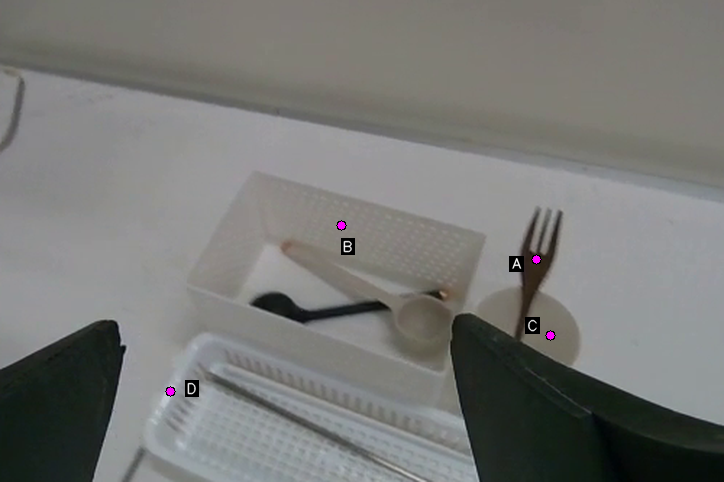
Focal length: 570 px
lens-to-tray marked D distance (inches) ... 17
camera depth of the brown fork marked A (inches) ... 16
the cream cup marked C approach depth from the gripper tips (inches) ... 5
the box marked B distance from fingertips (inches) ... 14
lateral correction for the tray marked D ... left
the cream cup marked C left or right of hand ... right
